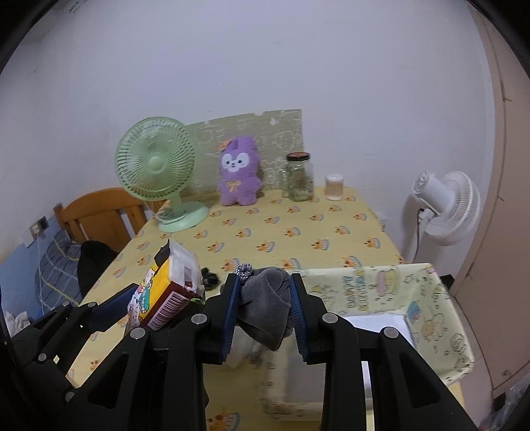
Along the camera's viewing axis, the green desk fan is 41.0 centimeters out.
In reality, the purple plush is 12.2 centimeters wide.
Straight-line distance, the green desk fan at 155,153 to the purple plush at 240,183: 27.6 centimeters.
